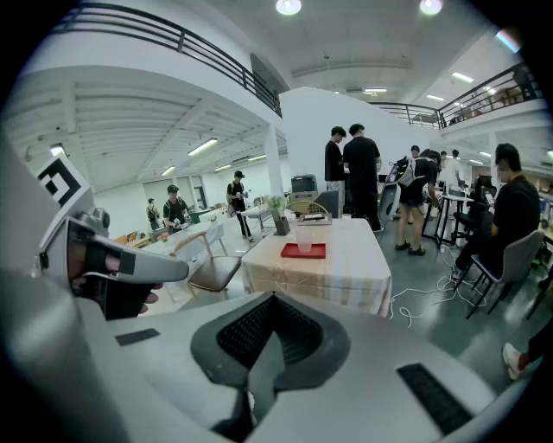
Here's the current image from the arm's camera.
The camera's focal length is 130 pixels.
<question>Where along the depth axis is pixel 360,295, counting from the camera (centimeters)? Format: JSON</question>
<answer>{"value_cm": 37.3}</answer>
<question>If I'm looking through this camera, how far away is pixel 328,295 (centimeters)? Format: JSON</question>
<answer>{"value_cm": 42.7}</answer>
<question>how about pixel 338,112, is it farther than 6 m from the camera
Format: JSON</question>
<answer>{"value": false}</answer>
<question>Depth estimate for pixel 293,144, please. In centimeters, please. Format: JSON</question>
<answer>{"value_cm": 318.1}</answer>
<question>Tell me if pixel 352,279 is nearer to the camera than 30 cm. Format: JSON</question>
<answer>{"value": false}</answer>
